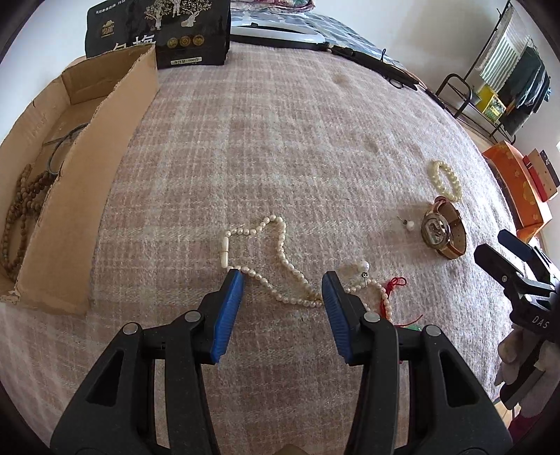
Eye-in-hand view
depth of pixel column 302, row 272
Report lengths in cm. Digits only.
13.1
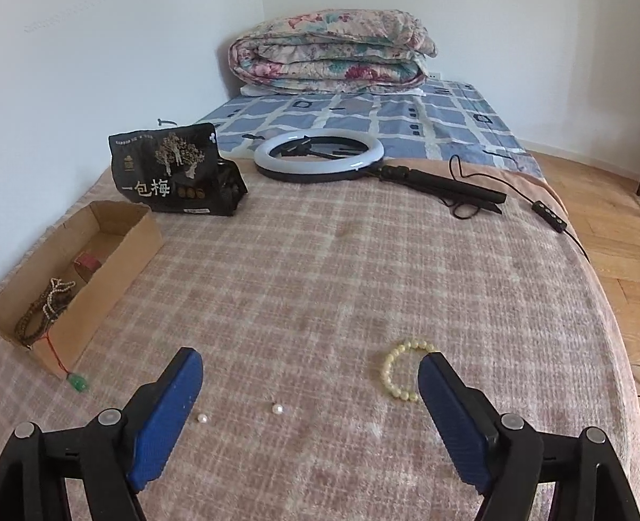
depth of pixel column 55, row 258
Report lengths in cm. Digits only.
38.6
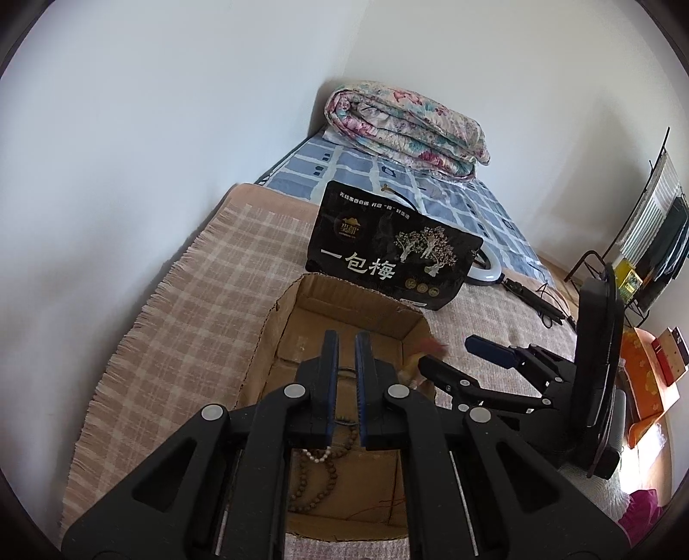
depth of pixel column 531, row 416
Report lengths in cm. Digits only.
11.0
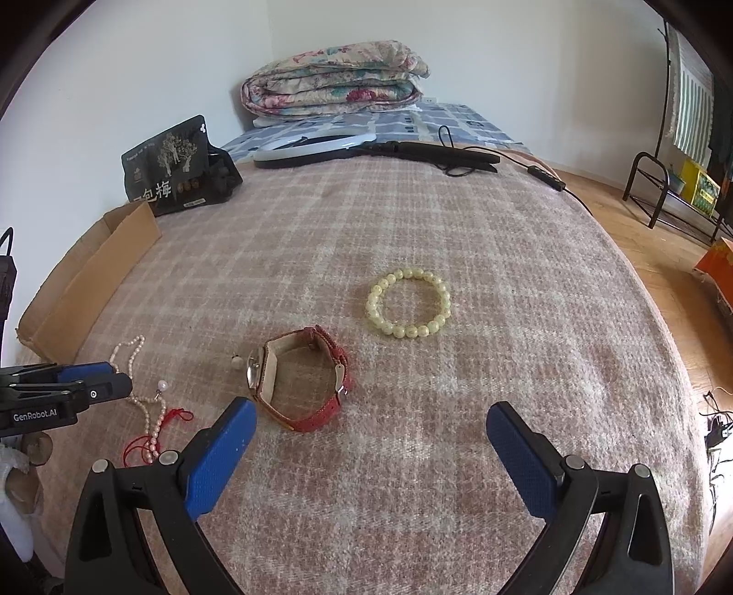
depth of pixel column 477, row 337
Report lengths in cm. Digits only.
17.2
